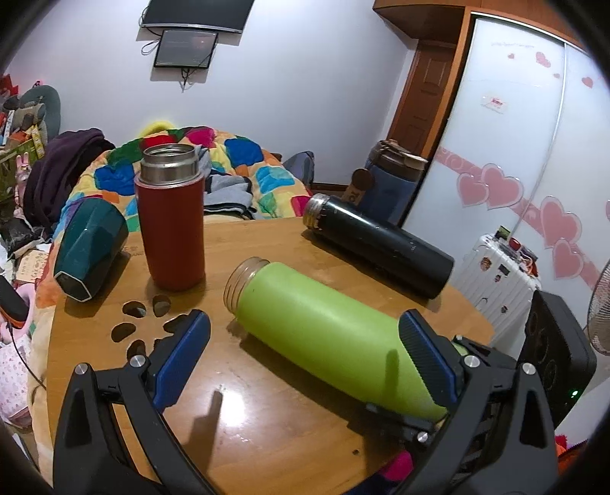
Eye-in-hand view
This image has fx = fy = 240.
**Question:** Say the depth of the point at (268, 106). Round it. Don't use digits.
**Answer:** Sixty-four inches

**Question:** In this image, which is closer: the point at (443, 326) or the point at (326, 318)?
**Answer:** The point at (326, 318)

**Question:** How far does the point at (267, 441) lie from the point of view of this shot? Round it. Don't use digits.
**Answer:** Four inches

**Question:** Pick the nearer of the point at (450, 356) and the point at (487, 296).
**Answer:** The point at (450, 356)

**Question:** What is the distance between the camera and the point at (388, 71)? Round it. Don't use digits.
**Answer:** Seventy-two inches

